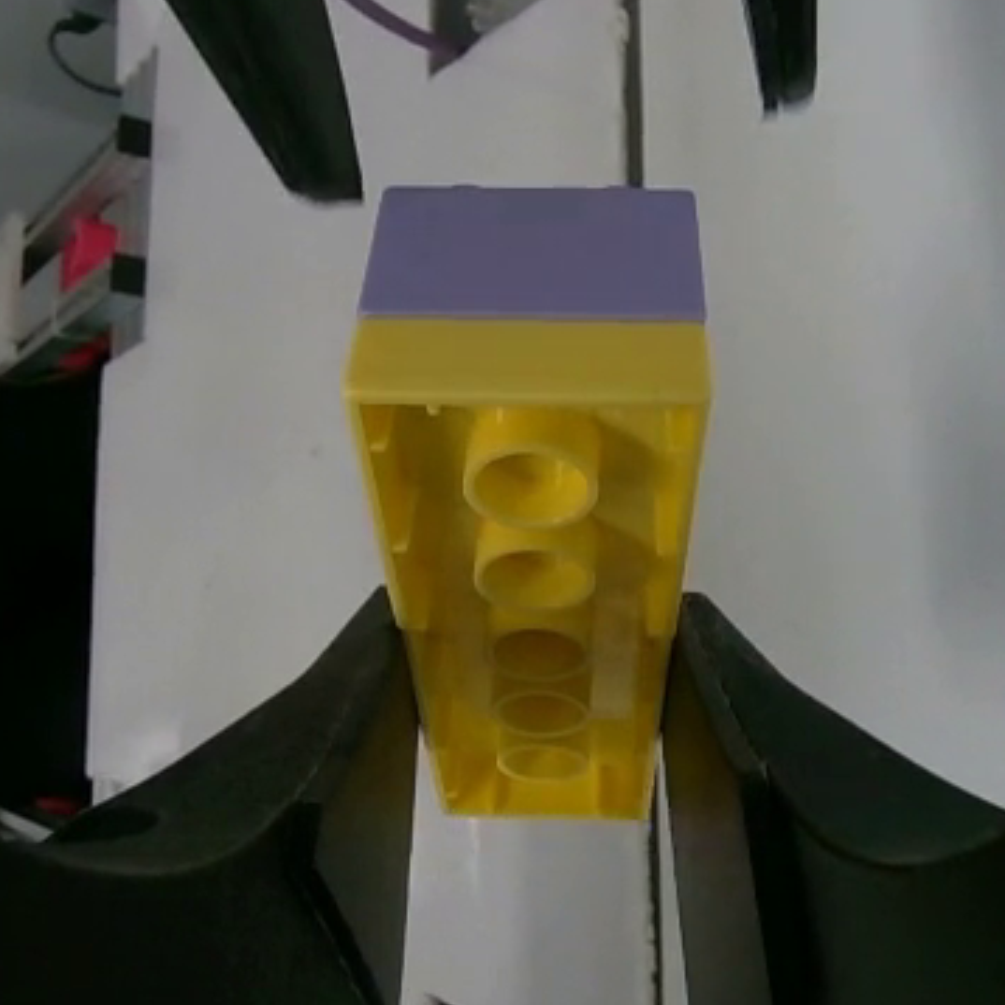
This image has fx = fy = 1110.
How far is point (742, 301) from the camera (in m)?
0.360
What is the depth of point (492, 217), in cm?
10.9
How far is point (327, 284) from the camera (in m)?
0.580
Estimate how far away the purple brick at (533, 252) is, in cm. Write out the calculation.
True span ≈ 3.1 cm
Edges: (372, 250), (701, 256)
Span in the image = √((701 - 372)² + (256 - 250)²) = 329 px
Depth = focal length × true span / span in the image = 1110 × 3.1 / 329 = 10.5 cm
